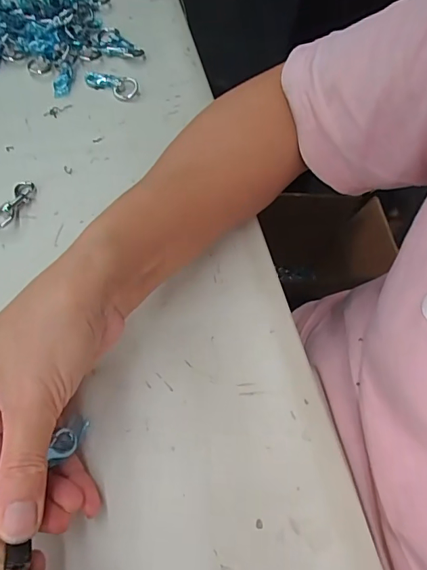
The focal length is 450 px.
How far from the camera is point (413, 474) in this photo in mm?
257

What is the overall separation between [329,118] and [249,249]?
101 mm

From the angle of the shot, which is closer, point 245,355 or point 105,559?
point 105,559

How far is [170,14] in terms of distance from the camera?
48.0 centimetres

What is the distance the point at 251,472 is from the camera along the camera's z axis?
25.2cm

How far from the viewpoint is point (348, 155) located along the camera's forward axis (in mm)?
300

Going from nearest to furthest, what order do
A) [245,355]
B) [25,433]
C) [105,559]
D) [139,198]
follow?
[25,433] → [105,559] → [139,198] → [245,355]

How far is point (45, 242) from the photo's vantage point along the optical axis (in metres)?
0.32

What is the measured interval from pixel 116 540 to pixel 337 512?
4.71 inches

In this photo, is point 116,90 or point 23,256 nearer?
point 23,256

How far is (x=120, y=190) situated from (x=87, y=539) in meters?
0.24

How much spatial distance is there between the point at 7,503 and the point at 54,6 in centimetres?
44.4

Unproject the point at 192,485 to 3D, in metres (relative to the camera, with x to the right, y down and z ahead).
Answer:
(-0.012, 0.111, 0.245)

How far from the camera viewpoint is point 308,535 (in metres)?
0.24

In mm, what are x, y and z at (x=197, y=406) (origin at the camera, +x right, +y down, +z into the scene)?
(-10, 74, 268)

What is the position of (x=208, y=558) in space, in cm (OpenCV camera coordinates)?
(-0.3, 14.1, 22.7)

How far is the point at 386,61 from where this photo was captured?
0.841ft

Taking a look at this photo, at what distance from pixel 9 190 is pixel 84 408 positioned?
0.18m

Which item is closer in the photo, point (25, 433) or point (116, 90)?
point (25, 433)

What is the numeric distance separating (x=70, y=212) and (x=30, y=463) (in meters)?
0.20

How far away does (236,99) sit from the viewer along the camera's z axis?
1.038 ft

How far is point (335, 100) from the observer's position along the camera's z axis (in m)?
0.28

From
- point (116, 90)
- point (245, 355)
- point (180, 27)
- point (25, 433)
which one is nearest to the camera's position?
point (25, 433)
